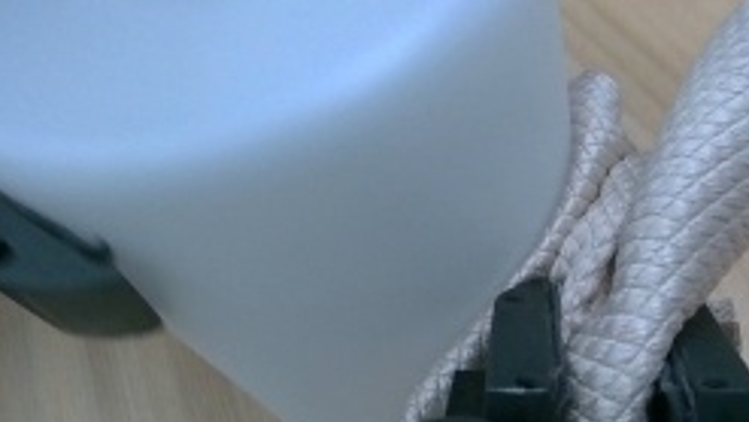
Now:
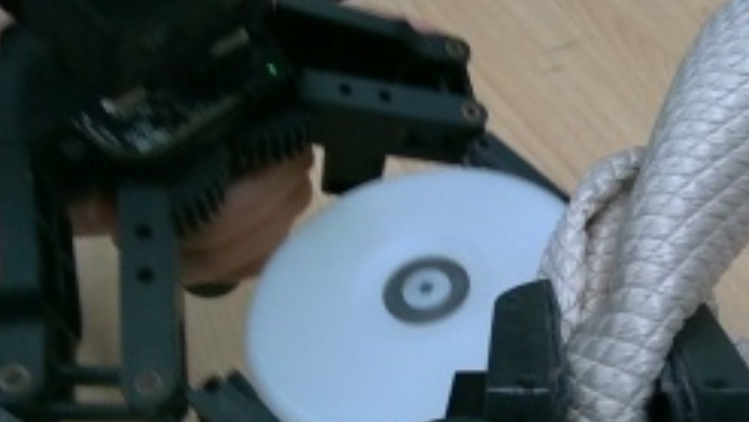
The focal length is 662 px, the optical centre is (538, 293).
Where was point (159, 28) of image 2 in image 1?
out of view
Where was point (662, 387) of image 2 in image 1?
on the gripper
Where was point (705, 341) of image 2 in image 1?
on the gripper
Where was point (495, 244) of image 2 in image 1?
out of view
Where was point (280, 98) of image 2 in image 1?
out of view
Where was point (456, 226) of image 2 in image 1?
out of view
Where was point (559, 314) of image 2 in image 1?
on the gripper
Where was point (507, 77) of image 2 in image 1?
out of view
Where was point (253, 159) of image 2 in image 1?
out of view
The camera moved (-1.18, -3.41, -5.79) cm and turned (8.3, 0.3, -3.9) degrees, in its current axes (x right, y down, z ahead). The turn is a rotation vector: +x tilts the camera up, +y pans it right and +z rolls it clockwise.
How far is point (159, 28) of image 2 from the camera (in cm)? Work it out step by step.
In image 1: out of view, so can't triangulate
Depth ≈ 11.8 cm
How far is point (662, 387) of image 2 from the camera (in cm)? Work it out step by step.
In image 1: it moves with the camera, so can't triangulate
Depth ≈ 8.3 cm
